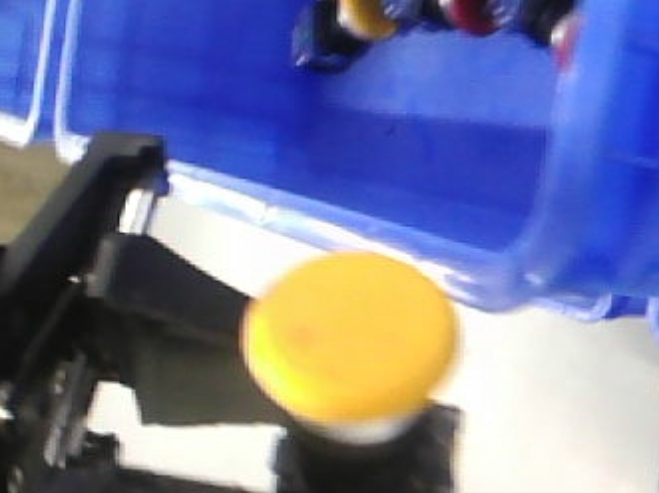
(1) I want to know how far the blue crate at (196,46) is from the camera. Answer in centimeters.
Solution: 59.5
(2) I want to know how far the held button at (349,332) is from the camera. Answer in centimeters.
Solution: 17.2
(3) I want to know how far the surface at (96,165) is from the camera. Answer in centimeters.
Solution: 22.1
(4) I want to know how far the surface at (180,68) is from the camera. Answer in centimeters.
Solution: 59.2
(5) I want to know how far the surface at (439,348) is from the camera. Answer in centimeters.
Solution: 17.2
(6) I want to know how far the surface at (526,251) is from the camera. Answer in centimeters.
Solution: 22.5
